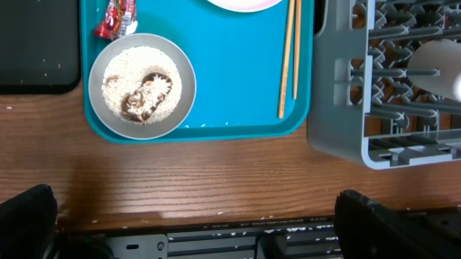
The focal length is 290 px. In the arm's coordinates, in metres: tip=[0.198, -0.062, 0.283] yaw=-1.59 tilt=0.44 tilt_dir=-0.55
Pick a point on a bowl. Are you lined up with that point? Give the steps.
Bowl: pixel (133, 131)
Spot straight below the gripper: (144, 108)
Offset right in the picture ≈ -0.014 m
Offset up in the picture ≈ -0.025 m
Picture right, in the arm's axes = (cos(yaw), sin(yaw)) = (cos(-1.59), sin(-1.59)) = (-0.019, -1.000)
Picture up, in the arm's axes = (-sin(yaw), cos(yaw)) = (1.000, -0.019)
Move = offset right × picture right + offset up × picture up = -0.014 × (-0.019, -1.000) + (-0.025) × (1.000, -0.019) = (-0.025, 0.014) m
New position = tip + move = (0.198, -0.062) + (-0.025, 0.014) = (0.173, -0.048) m
Distance to move = √((-0.025)² + 0.014²) = 0.029 m
Lined up (within 0.02 m)? 0.029 ≥ 0.02, so no
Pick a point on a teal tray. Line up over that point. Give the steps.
Teal tray: pixel (230, 41)
Spot straight below the gripper: (144, 108)
Offset right in the picture ≈ 0.116 m
Offset up in the picture ≈ 0.085 m
Picture right, in the arm's axes = (cos(yaw), sin(yaw)) = (cos(-1.59), sin(-1.59)) = (-0.019, -1.000)
Picture up, in the arm's axes = (-sin(yaw), cos(yaw)) = (1.000, -0.019)
Move = offset right × picture right + offset up × picture up = 0.116 × (-0.019, -1.000) + 0.085 × (1.000, -0.019) = (0.083, -0.118) m
New position = tip + move = (0.198, -0.062) + (0.083, -0.118) = (0.281, -0.180) m
Distance to move = √(0.083² + (-0.118)²) = 0.144 m
Lined up before moving (within 0.02 m)? 0.144 ≥ 0.02, so no
